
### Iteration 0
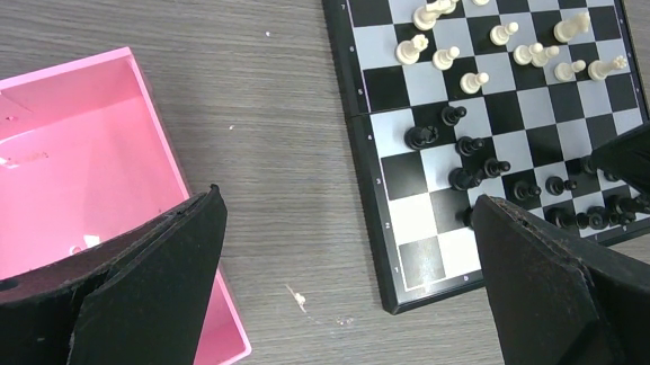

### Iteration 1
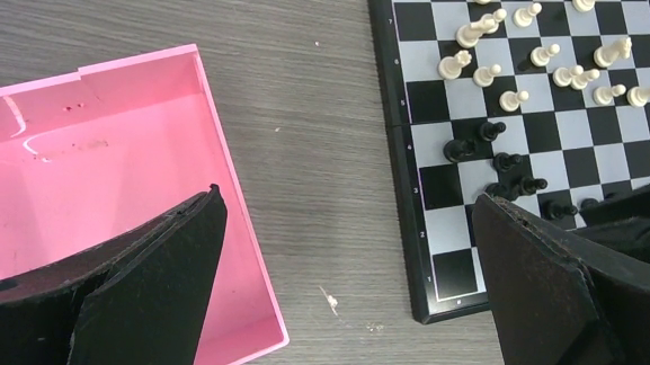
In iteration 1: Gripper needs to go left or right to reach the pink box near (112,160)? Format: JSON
{"value": "left"}

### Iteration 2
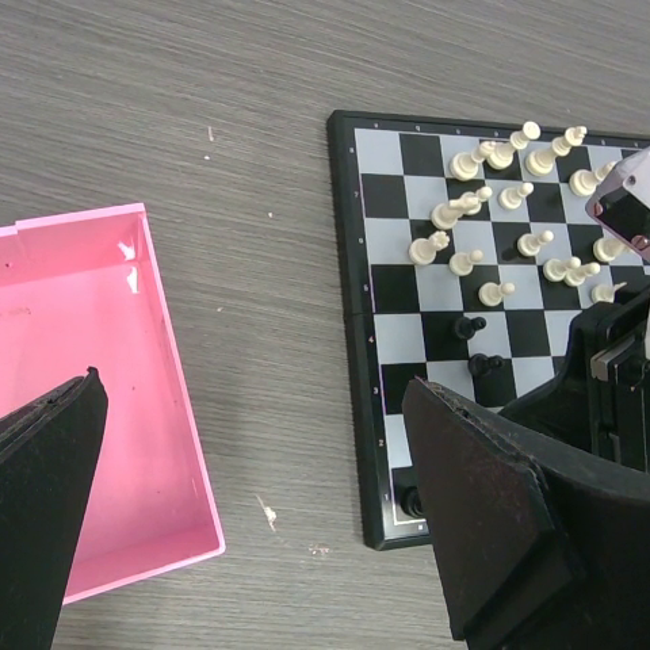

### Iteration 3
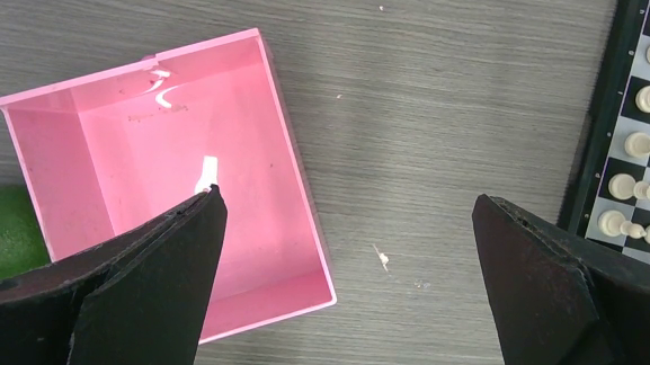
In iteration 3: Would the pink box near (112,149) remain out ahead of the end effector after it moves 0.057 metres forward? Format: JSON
{"value": true}
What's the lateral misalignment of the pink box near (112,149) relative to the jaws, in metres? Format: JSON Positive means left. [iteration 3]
{"left_m": 0.174}
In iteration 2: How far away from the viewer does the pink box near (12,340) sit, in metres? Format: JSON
{"value_m": 0.298}
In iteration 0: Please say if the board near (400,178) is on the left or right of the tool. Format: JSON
{"value": "right"}
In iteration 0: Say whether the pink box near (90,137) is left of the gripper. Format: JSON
{"value": true}
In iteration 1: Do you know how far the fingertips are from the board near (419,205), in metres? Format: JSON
{"value_m": 0.174}
